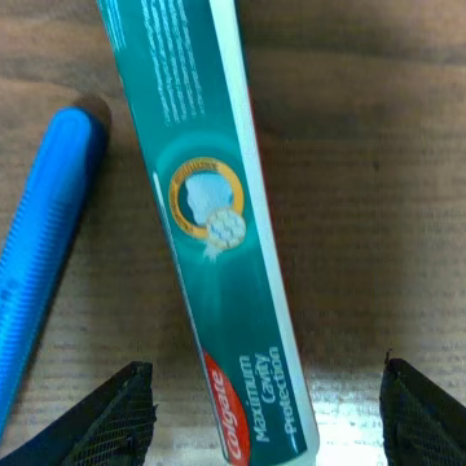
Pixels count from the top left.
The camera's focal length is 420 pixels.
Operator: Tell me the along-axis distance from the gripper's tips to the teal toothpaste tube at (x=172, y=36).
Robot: 1.2 cm.
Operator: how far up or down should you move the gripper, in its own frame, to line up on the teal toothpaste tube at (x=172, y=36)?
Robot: 7.1 cm up.
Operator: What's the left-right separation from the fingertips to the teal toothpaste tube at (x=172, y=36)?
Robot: 1.4 cm to the left.
